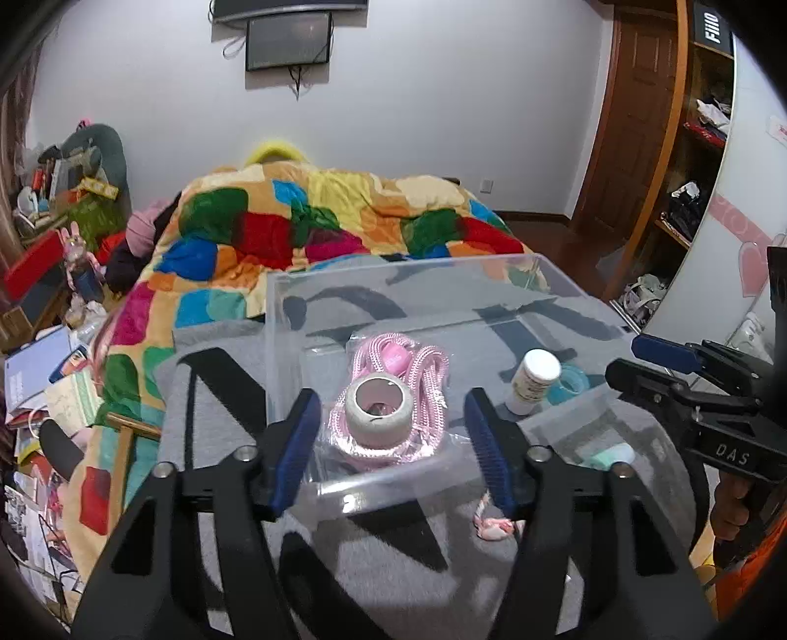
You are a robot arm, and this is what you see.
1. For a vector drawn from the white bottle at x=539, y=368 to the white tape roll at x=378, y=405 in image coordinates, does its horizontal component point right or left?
Left.
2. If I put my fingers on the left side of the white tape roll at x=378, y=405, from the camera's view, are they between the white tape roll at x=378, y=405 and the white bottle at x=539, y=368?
No.
